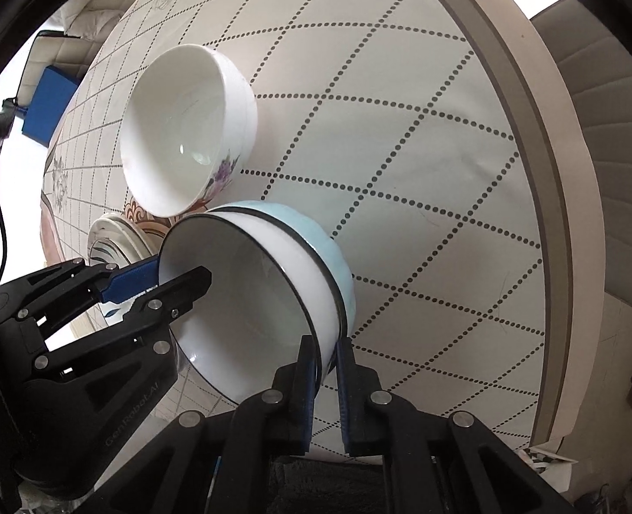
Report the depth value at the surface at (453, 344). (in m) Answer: It's roughly 0.168 m from the lens.
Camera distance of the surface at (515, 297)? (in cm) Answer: Looks like 14.1 cm.
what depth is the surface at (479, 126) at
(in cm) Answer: About 12.1 cm.
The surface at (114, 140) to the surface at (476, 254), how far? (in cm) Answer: Somewhere around 39.1 cm.
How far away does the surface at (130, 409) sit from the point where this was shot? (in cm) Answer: The depth is 6.1 cm.
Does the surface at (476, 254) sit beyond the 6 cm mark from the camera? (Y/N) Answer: Y
